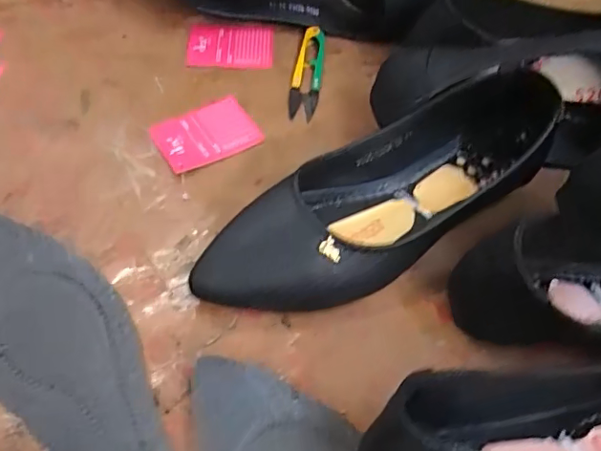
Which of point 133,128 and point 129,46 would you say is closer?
point 133,128

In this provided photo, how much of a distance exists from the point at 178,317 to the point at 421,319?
0.15 metres

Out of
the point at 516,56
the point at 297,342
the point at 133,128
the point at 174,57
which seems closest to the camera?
the point at 297,342

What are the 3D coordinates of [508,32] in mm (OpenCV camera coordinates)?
(170, -158, 436)

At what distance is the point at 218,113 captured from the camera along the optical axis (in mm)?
420

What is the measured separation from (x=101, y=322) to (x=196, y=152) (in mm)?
146

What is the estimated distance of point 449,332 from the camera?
0.33 metres

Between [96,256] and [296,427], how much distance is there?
171 millimetres

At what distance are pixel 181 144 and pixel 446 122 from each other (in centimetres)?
19.4

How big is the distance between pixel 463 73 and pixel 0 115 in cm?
34.2

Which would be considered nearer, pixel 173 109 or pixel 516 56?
pixel 516 56

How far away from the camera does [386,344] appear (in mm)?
328

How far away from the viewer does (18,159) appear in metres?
0.39

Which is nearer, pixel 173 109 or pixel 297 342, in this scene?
pixel 297 342

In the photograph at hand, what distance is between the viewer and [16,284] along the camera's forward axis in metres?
0.33

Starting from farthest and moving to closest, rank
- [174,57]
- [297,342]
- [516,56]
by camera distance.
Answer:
[174,57] > [516,56] > [297,342]

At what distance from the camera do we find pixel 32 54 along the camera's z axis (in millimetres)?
457

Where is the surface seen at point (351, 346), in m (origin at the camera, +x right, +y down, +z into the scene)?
(0.031, 0.074, 0.326)

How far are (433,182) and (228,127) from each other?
0.522 feet

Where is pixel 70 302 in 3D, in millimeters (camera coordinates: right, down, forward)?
(-137, 46, 319)

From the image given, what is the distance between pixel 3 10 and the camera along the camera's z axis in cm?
48.5

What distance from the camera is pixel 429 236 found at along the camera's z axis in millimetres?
329

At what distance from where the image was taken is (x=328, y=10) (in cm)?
47.6
